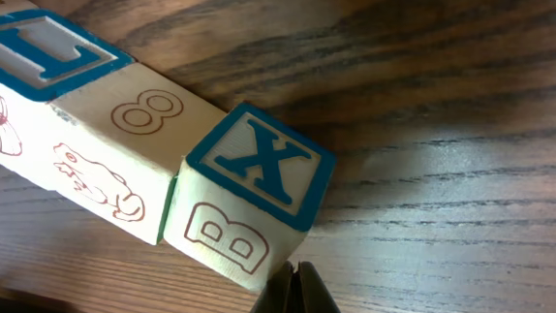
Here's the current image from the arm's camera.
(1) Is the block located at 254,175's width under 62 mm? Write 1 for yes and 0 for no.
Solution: 1
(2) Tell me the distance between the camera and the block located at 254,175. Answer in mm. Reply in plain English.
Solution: Depth: 72 mm.
